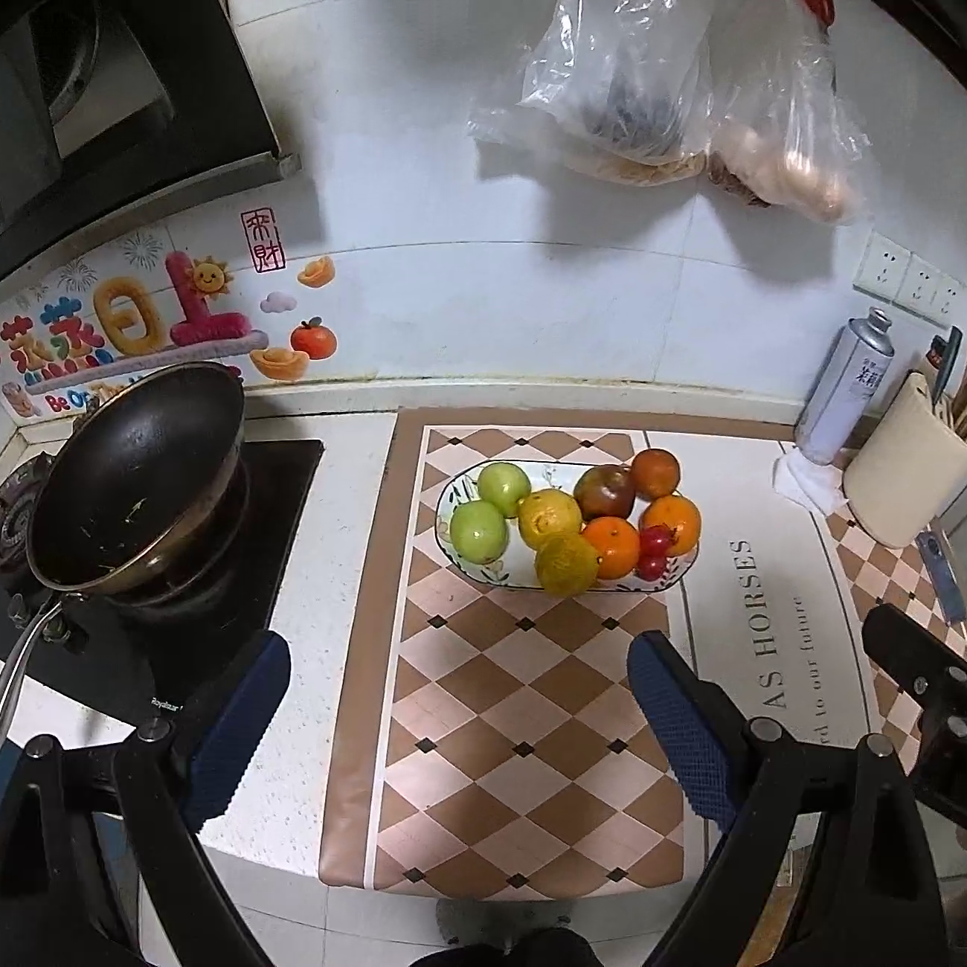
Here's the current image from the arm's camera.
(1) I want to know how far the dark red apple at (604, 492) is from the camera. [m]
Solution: 0.431 m
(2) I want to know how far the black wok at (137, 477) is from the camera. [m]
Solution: 0.476 m
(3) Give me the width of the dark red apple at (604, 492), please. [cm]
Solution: 6.3 cm
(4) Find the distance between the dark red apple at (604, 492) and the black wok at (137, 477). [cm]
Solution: 54.9 cm
